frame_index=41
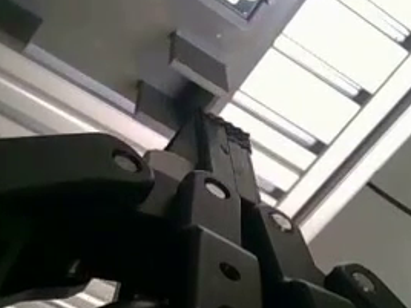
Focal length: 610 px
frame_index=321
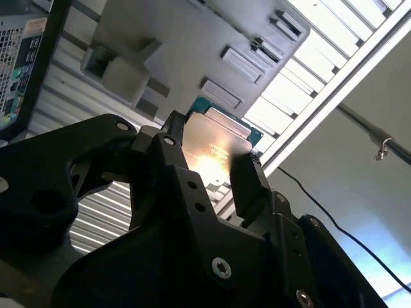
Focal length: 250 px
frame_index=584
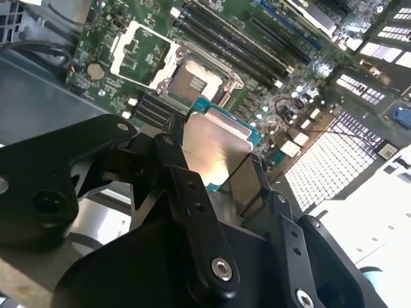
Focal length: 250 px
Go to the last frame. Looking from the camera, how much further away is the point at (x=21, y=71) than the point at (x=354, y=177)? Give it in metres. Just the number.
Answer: 0.058
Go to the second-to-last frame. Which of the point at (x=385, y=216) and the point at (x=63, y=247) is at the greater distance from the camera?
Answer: point at (x=385, y=216)
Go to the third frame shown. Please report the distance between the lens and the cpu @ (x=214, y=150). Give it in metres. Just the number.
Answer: 0.146
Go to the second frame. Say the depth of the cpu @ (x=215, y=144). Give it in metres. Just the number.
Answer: 0.145
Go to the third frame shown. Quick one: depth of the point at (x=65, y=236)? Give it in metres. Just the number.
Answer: 0.062
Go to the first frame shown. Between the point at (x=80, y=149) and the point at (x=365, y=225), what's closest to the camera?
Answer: point at (x=80, y=149)
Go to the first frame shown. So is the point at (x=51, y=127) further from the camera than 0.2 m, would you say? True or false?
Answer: True
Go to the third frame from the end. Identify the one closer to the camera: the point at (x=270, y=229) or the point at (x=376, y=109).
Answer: point at (x=270, y=229)
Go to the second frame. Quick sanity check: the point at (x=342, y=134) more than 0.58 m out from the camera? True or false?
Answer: True
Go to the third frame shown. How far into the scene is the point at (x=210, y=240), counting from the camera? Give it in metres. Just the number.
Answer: 0.068
